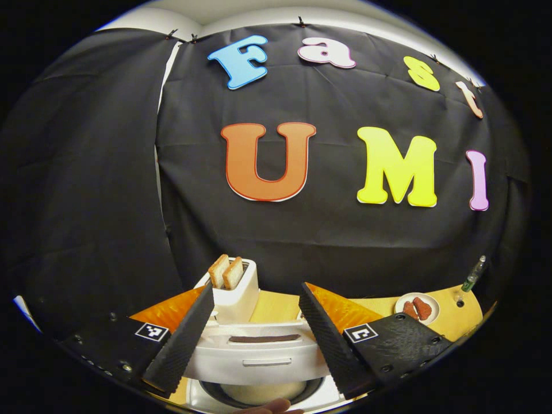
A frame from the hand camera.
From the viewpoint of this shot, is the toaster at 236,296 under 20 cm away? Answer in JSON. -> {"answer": false}
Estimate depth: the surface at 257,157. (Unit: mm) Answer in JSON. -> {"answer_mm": 568}
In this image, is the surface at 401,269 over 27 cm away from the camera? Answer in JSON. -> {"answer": true}
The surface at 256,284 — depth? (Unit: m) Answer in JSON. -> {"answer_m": 0.50}
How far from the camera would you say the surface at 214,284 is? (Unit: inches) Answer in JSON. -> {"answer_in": 15}
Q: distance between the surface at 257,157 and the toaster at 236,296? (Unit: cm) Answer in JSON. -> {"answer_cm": 46}
